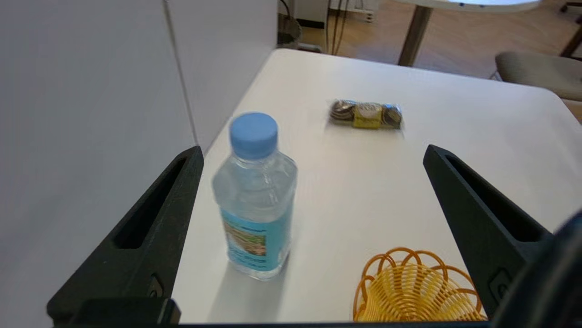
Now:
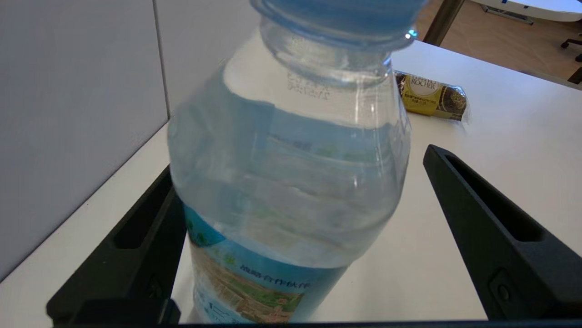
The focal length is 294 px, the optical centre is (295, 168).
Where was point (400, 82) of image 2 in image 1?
[352, 109]
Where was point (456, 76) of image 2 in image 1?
[404, 91]
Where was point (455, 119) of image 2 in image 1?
[396, 128]
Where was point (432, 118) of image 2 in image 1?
[380, 130]
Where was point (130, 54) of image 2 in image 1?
[179, 133]
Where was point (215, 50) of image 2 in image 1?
[223, 109]
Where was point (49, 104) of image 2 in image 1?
[150, 170]
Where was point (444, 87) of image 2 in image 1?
[382, 108]
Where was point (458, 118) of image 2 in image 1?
[398, 127]
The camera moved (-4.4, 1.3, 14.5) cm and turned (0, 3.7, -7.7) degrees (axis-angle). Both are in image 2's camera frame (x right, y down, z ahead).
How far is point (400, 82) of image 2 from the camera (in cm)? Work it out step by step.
Same point in image 1: (352, 109)
Lens distortion: small
With the camera's turn undone = (352, 109) rotated by (0, -3.7, 7.7) degrees = (340, 116)
Disparity in x = 340 - 400 = -60 px
Pixels from centre = 340 - 295 = 45 px
Depth = (focal length · move right - pixels from centre · move ahead) / disparity = (294 · (-4.4) - 45 · 14.5) / (-60) = (-1293.6 - 652.5) / (-60) = -1946.1 / (-60) = 32.4 cm
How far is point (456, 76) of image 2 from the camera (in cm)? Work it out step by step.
Same point in image 1: (404, 91)
Lens distortion: small
With the camera's turn undone = (404, 91) rotated by (0, -3.7, 7.7) degrees = (392, 106)
Disparity in x = 392 - 456 = -64 px
Pixels from centre = 392 - 295 = 97 px
Depth = (focal length · move right - pixels from centre · move ahead) / disparity = (294 · (-4.4) - 97 · 14.5) / (-64) = (-1293.6 - 1406.5) / (-64) = -2700.1 / (-64) = 42.2 cm
